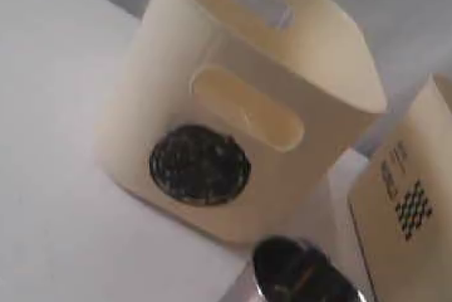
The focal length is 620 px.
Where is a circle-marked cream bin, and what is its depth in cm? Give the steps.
Position in the image: (232, 145)
Edge pixels: (137, 34), (334, 160)
Size in the image = sqrt((334 - 137)^2 + (160 - 34)^2) = 234 px
True size ≈ 15.7 cm
Depth = focal length * true size / size in the image = 620 * 15.7 / 234 = 41.6 cm
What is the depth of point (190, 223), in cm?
46.7
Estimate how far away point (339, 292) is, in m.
0.36
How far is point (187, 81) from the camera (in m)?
0.39
